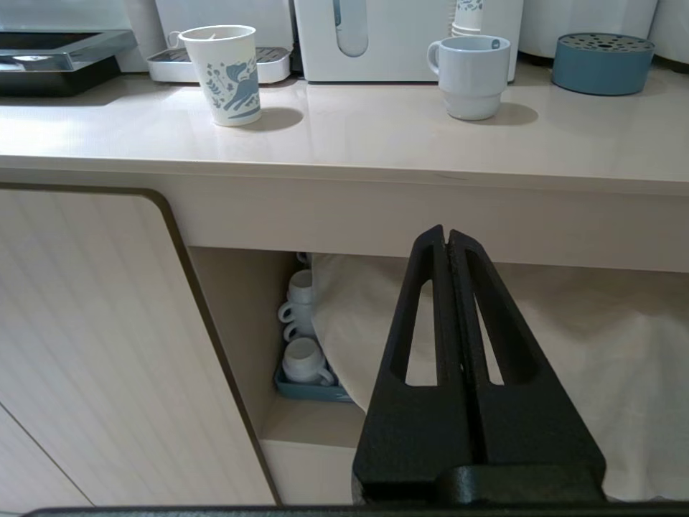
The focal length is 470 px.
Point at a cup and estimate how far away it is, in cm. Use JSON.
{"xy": [467, 58], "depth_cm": 47.6}
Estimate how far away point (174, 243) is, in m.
0.500
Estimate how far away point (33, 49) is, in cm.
59.4
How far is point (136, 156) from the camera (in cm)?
45.4
